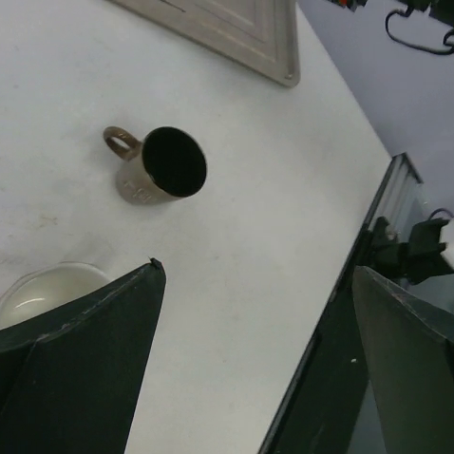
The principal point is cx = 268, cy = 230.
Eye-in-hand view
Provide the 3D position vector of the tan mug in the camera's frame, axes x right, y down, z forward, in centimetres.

[-9.6, -5.6, 34.1]

